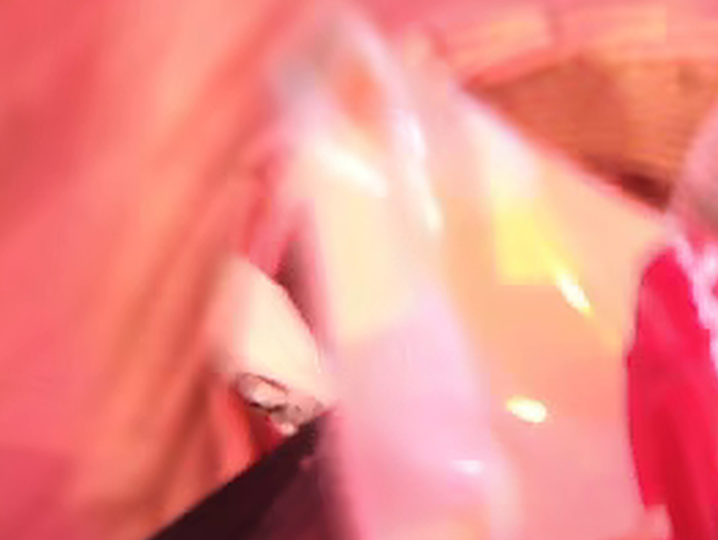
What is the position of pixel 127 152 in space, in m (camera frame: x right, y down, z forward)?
(-0.078, -0.040, 0.431)

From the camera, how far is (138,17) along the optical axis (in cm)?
46.4

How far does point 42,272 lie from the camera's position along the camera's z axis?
0.41 metres

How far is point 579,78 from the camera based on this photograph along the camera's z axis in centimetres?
27.0

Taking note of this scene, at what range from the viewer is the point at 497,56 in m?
0.27

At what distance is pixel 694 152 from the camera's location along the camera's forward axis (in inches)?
10.47

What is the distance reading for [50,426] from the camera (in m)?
0.38

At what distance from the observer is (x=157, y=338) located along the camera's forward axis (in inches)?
15.35

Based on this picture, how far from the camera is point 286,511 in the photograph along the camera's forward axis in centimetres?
10.9

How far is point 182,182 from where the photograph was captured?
16.49 inches

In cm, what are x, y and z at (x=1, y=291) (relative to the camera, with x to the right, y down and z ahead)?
(-11.2, 0.6, 41.3)

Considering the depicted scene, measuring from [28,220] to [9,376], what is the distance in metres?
0.06

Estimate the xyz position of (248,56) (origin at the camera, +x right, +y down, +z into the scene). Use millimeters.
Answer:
(-39, -76, 442)
